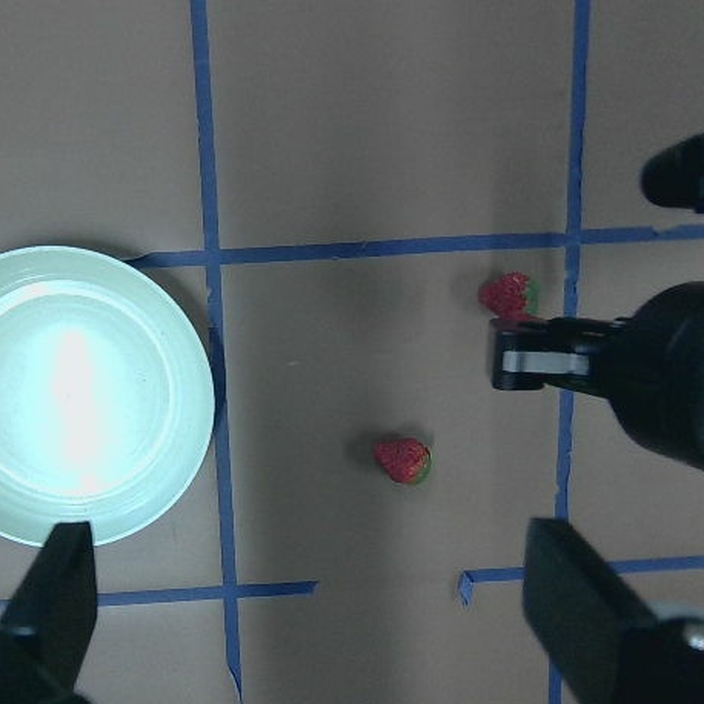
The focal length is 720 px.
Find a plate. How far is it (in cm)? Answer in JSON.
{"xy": [57, 385], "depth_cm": 47.6}
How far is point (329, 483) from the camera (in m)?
0.502
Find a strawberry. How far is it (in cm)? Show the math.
Position in the image: (406, 457)
Edges: (377, 461), (431, 461)
Size in pixels = 431 - 377 = 54 px
Real size ~ 3.5 cm
Distance = focal length * real size / size in pixels = 720 * 3.5 / 54 = 46.7 cm
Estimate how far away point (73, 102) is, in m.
0.447
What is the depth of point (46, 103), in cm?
44.7
